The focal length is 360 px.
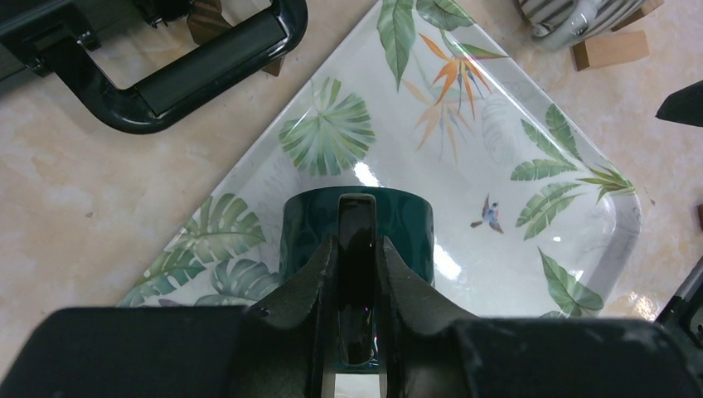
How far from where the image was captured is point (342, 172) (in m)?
0.26

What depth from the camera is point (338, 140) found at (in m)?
0.26

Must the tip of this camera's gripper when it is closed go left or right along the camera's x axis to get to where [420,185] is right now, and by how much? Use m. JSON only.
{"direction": "right", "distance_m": 0.049}

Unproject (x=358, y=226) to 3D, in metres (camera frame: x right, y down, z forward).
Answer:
(0.000, 0.010, 0.136)

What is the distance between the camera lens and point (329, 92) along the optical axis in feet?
0.86

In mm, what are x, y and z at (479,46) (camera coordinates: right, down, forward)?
(99, -124, 289)

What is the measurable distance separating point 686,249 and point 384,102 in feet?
1.15

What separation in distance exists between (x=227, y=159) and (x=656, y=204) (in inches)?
15.80

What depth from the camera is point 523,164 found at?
0.30m

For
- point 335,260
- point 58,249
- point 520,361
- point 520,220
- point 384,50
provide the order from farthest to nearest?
point 520,220, point 384,50, point 58,249, point 335,260, point 520,361

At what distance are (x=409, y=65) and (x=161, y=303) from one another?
0.24 meters

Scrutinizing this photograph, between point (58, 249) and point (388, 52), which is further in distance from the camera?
point (388, 52)

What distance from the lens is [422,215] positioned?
17.9cm

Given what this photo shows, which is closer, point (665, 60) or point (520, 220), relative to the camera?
point (520, 220)

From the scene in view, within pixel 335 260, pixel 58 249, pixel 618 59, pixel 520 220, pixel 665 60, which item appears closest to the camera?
pixel 335 260

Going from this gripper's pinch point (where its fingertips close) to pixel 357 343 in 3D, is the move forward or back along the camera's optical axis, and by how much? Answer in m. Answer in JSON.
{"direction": "back", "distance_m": 0.020}

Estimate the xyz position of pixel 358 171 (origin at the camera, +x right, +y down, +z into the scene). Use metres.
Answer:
(0.001, -0.020, 0.264)

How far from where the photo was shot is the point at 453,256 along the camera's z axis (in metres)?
0.28

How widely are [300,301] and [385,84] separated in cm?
22.5

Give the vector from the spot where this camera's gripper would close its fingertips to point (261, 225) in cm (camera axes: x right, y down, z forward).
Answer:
(-6.5, -0.2, 9.6)

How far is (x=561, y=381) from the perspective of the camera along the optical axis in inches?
1.19

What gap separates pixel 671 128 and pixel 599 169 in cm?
11.8

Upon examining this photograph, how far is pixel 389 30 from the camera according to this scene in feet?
0.91

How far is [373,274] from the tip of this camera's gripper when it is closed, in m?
0.02

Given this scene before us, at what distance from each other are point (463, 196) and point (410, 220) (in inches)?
5.12

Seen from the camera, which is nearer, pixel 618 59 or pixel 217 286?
pixel 217 286

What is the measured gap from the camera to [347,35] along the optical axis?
0.25 metres
